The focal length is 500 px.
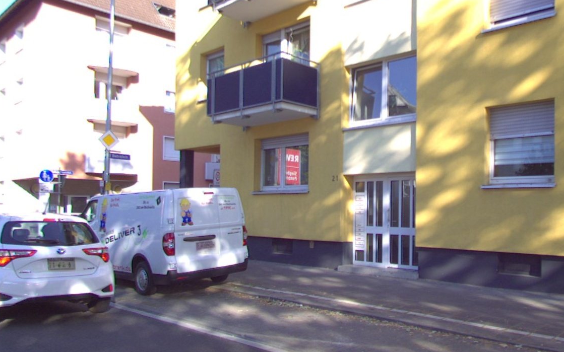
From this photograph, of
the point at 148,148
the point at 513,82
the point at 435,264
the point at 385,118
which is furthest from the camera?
the point at 148,148

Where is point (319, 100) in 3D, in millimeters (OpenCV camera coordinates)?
(900, -1724, 11987)

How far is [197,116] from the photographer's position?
52.3 ft

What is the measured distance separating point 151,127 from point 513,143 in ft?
81.2

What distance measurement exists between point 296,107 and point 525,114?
5.03 metres

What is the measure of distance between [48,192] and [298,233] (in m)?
16.3

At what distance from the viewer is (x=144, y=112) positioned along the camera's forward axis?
3022cm

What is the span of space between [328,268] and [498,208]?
174 inches

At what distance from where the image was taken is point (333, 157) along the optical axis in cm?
1161

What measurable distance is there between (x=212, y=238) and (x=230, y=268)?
2.08 feet

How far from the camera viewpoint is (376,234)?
11.1 metres

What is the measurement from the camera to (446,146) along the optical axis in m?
9.41

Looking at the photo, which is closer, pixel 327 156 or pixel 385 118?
pixel 385 118

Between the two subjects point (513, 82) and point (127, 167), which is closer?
point (513, 82)

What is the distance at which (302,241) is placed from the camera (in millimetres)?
12414

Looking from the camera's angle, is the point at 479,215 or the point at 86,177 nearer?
the point at 479,215

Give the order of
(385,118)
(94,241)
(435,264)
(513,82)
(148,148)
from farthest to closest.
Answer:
(148,148) → (385,118) → (435,264) → (513,82) → (94,241)

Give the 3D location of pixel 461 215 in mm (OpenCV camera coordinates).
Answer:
(3356, 708, 9077)

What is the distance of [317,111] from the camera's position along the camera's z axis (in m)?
12.0

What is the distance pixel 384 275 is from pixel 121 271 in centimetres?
539

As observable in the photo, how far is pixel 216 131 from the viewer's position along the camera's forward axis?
1513 cm

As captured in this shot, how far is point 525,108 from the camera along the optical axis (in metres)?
8.52

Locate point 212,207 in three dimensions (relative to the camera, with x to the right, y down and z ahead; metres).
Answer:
(-1.24, 0.56, 9.33)
